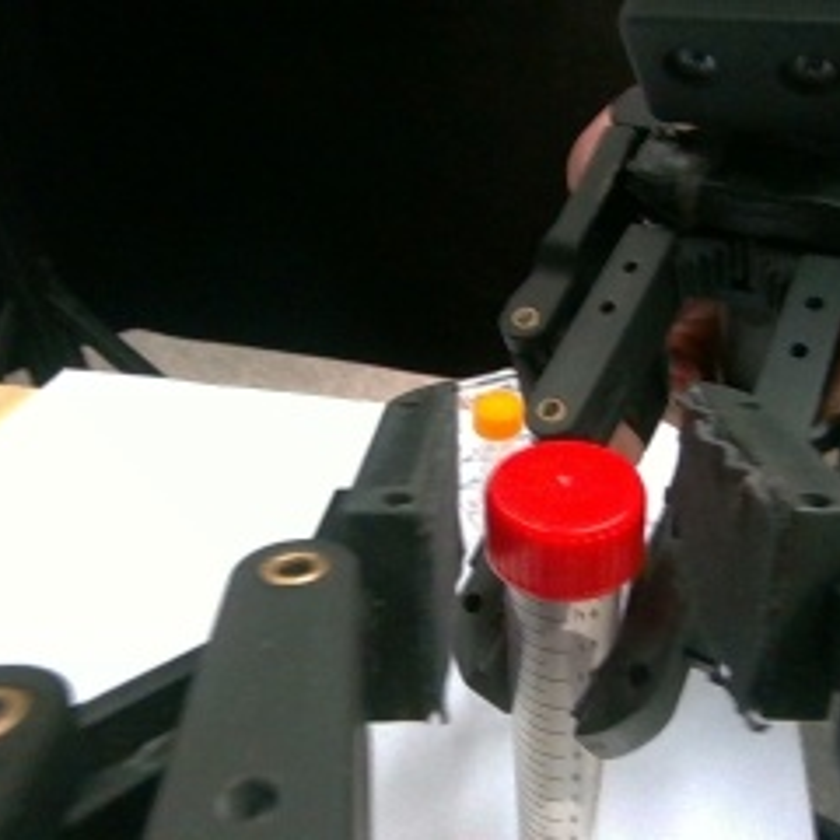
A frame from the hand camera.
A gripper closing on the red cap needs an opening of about 20 millimeters.
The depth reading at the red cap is 101 millimeters.
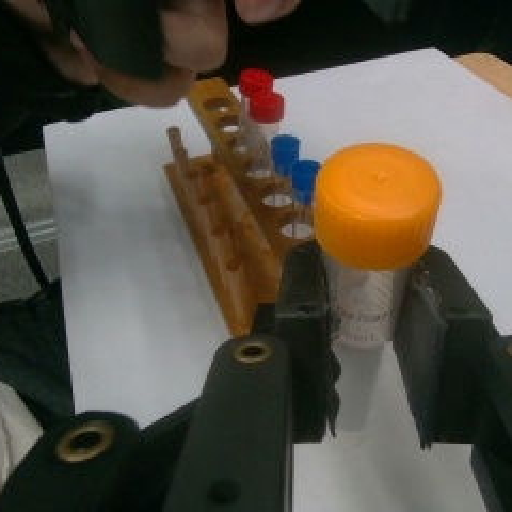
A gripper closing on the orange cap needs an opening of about 17 millimeters.
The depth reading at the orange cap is 62 millimeters.
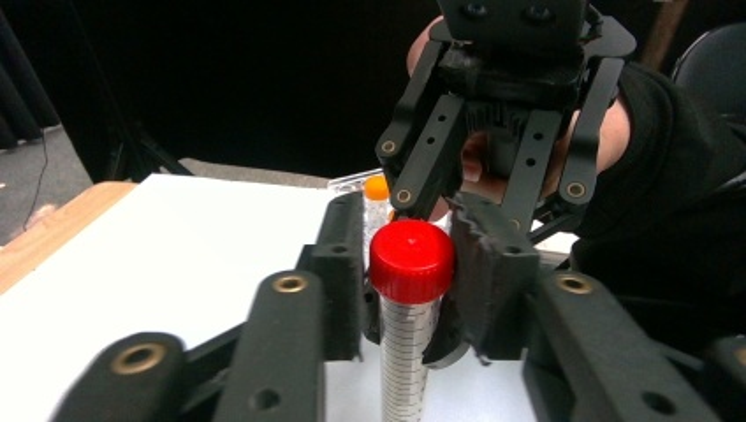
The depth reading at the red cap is 83 millimeters.
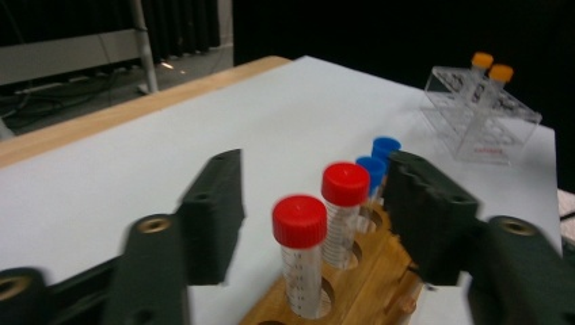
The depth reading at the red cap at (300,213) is 108 millimeters.
